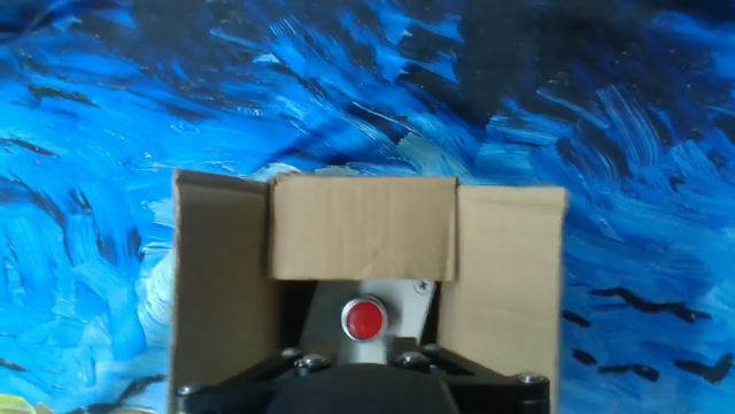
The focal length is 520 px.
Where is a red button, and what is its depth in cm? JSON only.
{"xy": [365, 317], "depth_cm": 32.0}
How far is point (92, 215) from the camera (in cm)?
42.3
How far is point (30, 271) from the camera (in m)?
0.42
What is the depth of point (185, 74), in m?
0.43
